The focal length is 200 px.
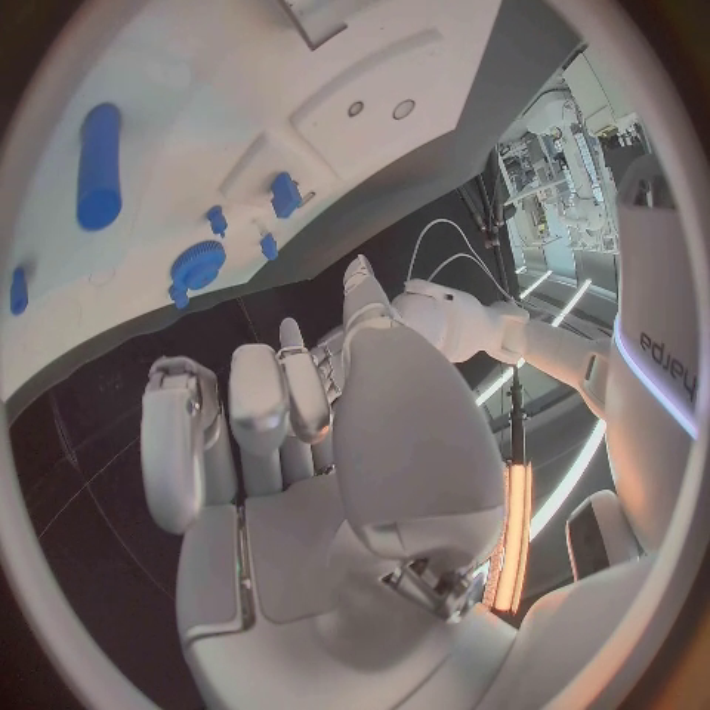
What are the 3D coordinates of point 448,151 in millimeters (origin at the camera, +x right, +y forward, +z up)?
(155, 227, 253)

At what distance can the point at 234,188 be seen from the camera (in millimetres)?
114

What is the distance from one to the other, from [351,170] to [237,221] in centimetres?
12.8

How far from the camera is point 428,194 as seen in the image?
0.436m

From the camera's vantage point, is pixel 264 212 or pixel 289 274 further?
pixel 289 274

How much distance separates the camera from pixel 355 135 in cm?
13.0

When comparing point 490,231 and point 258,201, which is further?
point 490,231

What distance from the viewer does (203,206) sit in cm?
11.2

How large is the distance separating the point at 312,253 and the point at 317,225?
0.503ft

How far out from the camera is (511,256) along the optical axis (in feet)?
3.427

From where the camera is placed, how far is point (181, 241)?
4.91 inches

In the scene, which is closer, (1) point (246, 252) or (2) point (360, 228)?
(1) point (246, 252)

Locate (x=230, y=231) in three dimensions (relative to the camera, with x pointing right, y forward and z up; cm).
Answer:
(-12.2, 16.8, 10.0)

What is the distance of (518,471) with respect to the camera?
0.468 meters

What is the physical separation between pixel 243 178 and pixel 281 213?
3.8 cm

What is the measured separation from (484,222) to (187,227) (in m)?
0.775

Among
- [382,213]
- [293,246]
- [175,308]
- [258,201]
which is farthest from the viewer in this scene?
[382,213]

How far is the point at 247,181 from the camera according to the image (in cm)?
11.6

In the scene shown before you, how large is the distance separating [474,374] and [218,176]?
4.905 feet

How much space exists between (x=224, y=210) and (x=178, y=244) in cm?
4.7

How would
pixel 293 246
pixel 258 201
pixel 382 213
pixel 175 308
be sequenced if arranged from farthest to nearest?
pixel 382 213, pixel 293 246, pixel 175 308, pixel 258 201

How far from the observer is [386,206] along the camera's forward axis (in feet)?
1.280

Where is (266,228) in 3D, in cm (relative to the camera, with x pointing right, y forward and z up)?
(-10.1, 21.5, 12.3)
